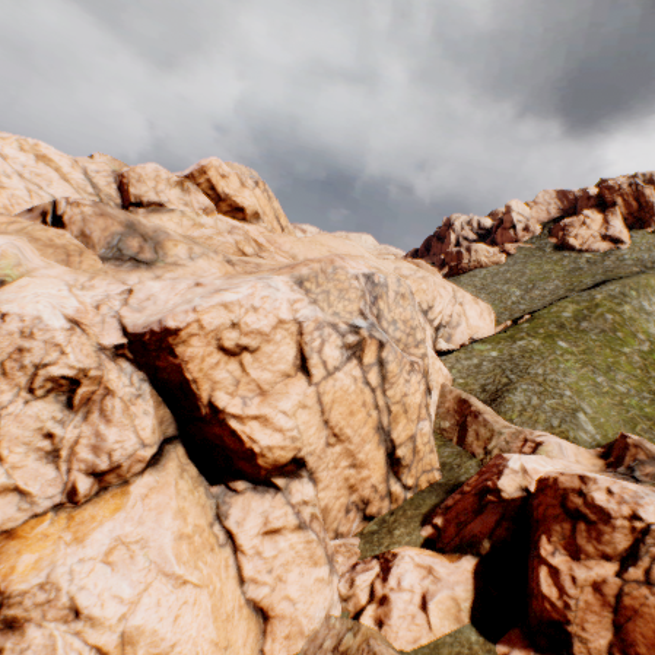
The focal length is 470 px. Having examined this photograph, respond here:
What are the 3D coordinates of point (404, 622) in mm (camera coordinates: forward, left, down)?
(19199, -3403, 12991)

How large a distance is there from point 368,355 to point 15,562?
684 inches

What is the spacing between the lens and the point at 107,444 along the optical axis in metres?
20.3

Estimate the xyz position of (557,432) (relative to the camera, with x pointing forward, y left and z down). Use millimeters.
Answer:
(32987, -17449, 7987)

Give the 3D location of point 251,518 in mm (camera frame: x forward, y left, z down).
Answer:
(21539, 3458, 8969)

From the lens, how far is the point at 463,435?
34.1 meters

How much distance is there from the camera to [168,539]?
1906cm

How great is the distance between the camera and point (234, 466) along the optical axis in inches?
900

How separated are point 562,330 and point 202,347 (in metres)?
40.9

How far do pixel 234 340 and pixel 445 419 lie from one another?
70.1ft

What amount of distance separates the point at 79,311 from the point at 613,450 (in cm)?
3269

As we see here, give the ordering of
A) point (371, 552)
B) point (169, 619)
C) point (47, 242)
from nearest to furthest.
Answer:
point (169, 619)
point (371, 552)
point (47, 242)

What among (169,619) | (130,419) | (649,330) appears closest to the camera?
(169,619)

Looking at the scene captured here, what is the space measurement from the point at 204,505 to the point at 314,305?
11524mm

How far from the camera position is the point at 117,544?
18.0m

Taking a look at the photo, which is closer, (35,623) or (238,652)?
(35,623)

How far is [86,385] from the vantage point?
20603 millimetres

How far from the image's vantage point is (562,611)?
16.8 meters

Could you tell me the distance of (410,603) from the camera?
19859 millimetres

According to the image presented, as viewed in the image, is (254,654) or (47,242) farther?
(47,242)

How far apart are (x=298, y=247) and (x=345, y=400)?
23.1 metres

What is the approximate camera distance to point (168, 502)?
20429 millimetres

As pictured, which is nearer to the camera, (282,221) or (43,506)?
(43,506)
